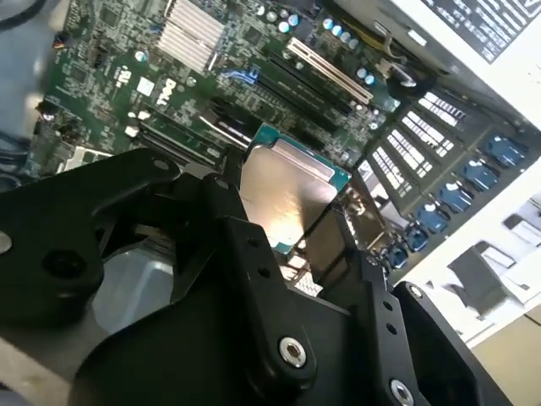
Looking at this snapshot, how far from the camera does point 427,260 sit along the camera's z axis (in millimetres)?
215

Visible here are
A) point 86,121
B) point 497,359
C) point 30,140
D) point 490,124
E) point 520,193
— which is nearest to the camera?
point 520,193

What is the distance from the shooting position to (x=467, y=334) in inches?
20.78

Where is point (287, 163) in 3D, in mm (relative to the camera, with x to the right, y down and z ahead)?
(7, -16, 139)

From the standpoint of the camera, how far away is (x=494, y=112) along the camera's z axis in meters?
0.211

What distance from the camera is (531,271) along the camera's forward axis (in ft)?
1.510

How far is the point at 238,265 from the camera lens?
0.076 meters

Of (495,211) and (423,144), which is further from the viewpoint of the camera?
(423,144)

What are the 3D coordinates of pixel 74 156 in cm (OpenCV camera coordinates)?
(-17.6, -4.2, 29.9)

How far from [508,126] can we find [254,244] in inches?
7.86

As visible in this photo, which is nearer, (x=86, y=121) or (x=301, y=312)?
(x=301, y=312)

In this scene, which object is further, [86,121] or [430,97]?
[86,121]

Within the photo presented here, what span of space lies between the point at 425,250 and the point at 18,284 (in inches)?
9.10

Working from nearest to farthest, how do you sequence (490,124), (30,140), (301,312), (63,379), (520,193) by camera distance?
(63,379) → (301,312) → (520,193) → (490,124) → (30,140)

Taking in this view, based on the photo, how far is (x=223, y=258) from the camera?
8.2 centimetres

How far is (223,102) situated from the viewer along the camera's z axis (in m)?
0.309

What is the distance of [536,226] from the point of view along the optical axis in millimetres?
407

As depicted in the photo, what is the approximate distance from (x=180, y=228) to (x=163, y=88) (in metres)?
0.238

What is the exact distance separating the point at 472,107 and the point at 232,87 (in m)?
0.193

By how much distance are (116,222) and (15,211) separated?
2.6 centimetres

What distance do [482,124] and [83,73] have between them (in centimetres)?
32.1

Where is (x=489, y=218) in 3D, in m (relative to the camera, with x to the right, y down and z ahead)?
(0.130, 0.010, 0.196)

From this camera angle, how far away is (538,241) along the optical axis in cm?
41.0
